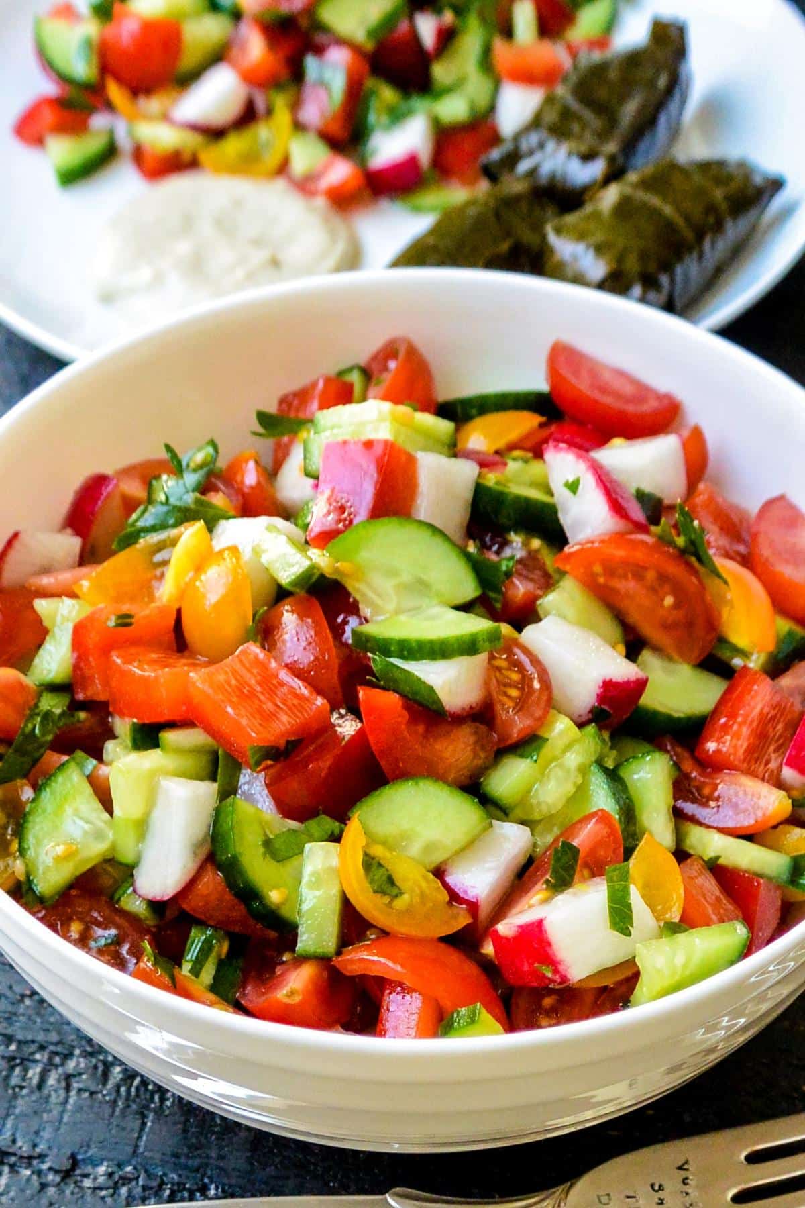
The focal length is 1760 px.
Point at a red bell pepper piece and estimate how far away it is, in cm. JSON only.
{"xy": [253, 702], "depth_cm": 37.0}
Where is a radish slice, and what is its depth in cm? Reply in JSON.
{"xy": [567, 936], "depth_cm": 34.4}
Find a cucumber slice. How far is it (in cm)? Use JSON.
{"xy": [401, 567], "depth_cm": 38.8}
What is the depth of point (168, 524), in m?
0.419
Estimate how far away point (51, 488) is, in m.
0.435
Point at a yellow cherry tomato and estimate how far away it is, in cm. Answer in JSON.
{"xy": [408, 878], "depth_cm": 35.7}
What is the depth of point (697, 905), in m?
0.361
